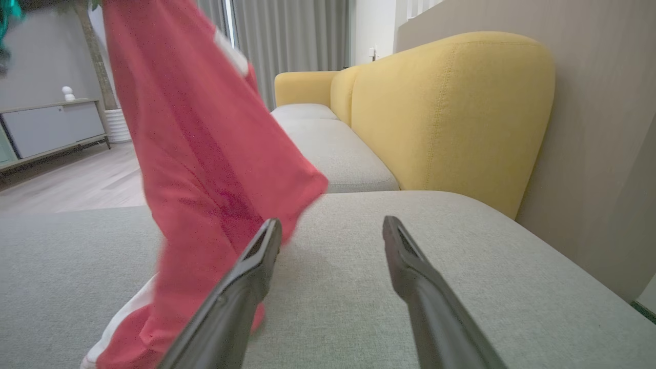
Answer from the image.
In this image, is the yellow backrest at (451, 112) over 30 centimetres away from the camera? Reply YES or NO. YES.
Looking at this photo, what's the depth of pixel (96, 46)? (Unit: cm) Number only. 248.6
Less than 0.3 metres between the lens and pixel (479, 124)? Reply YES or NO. NO.
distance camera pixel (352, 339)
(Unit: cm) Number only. 21.2
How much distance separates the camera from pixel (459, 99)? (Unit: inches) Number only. 21.4
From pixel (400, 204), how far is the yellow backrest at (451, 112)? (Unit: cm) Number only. 27.6
